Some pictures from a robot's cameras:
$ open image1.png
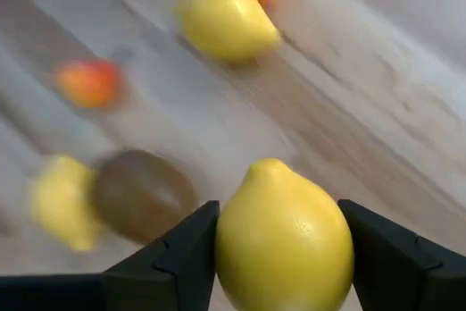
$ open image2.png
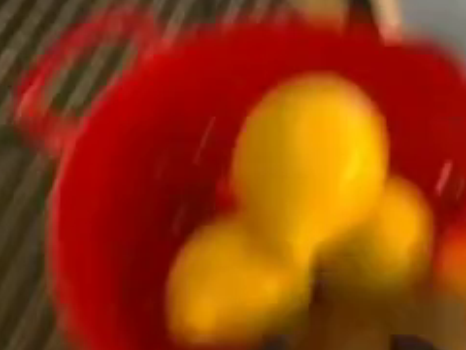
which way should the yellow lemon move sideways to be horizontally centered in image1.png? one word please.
right
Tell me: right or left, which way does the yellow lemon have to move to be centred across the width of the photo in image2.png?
left
